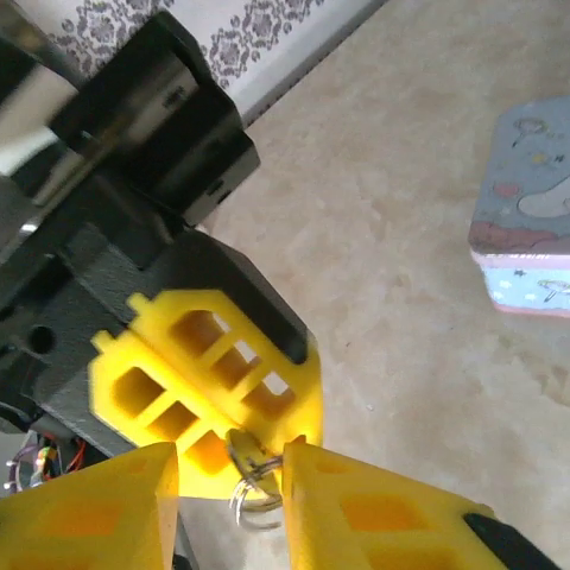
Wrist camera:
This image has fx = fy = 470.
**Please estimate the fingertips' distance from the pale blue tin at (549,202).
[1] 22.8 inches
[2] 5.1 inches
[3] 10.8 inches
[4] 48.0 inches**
[3]

